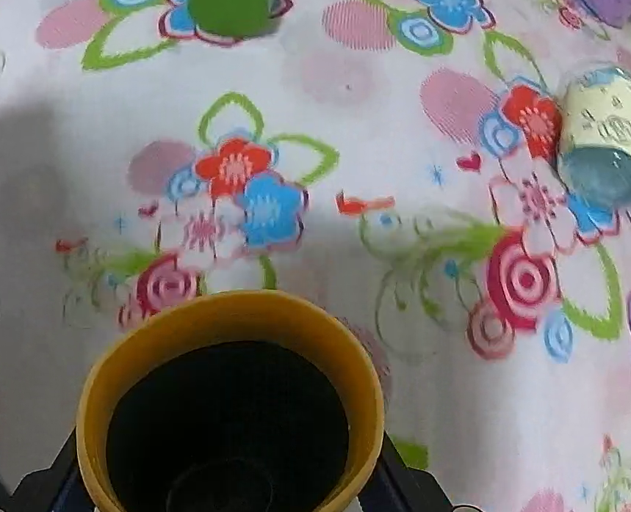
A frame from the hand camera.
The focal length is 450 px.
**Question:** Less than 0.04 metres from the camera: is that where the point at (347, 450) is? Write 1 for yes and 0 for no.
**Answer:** 0

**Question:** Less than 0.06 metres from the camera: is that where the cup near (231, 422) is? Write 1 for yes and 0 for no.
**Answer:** 0

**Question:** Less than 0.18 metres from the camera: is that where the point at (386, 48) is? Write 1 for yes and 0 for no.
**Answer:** 0

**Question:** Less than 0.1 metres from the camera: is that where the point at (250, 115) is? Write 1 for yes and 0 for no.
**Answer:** 0

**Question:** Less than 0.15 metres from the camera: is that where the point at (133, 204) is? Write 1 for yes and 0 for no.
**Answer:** 0

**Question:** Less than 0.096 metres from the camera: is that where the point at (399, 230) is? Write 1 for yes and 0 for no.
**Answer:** 0

